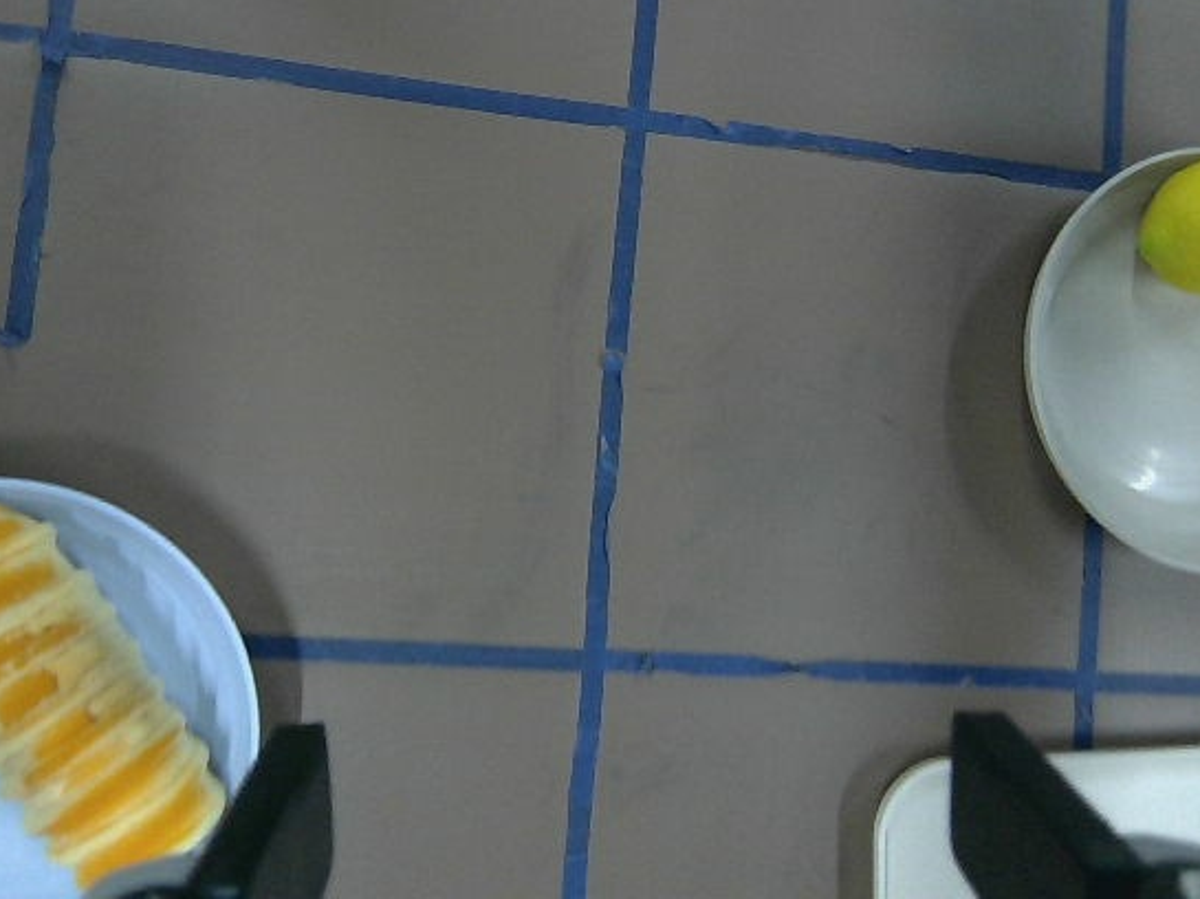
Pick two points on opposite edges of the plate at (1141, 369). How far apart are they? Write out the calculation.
True size ≈ 17.6 cm
Edge pixels: (1140, 164), (1140, 549)
Size in the image = 549 − 164 = 385 px
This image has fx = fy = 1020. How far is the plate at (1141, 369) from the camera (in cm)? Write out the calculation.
Depth = focal length × true size ÷ size in the image = 1020 × 17.6 ÷ 385 = 46.6 cm
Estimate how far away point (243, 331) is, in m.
0.42
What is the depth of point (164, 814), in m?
0.37
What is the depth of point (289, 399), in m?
0.42
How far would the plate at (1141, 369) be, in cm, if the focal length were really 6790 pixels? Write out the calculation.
Depth = focal length × true size ÷ size in the image = 6790 × 17.6 ÷ 385 = 310.4 cm
